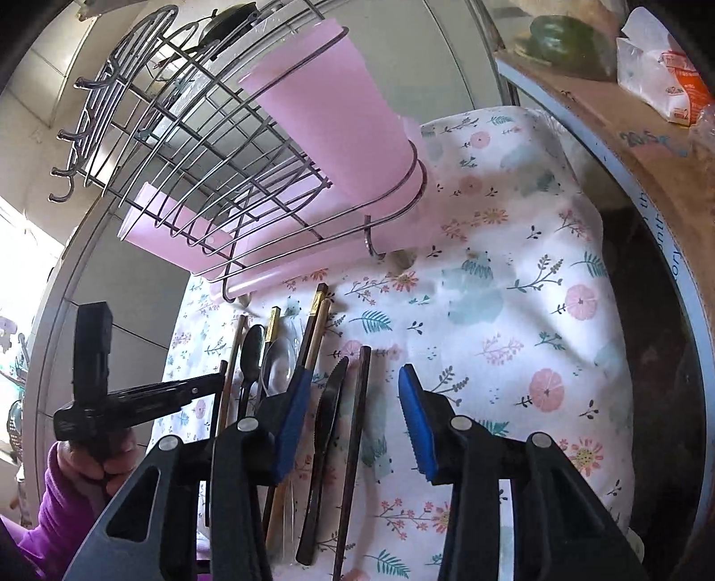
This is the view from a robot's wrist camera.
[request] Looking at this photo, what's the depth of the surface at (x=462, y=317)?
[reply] Roughly 16.7 centimetres.
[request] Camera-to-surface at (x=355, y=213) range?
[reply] Roughly 20.1 centimetres.
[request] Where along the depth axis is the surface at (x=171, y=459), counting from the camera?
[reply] Roughly 5.7 centimetres.
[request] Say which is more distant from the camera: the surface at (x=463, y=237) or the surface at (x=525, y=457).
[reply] The surface at (x=463, y=237).
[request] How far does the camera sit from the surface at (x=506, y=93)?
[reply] Roughly 33.2 centimetres.
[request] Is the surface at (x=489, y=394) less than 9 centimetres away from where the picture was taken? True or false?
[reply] False.
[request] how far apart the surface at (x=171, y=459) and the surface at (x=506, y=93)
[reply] Roughly 60.1 centimetres.
